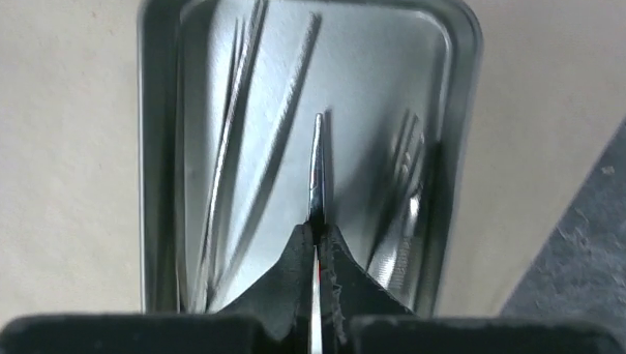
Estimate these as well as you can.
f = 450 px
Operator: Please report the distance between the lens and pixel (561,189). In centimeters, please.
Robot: 14.5 centimeters.
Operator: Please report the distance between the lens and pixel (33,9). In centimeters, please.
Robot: 13.9 centimeters.
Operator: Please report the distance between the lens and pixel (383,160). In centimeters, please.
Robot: 14.8 centimeters.
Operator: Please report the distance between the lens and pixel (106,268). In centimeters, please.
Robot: 16.4 centimeters.
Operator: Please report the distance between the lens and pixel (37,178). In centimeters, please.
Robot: 15.5 centimeters.
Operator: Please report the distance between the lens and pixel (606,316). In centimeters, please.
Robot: 16.3 centimeters.
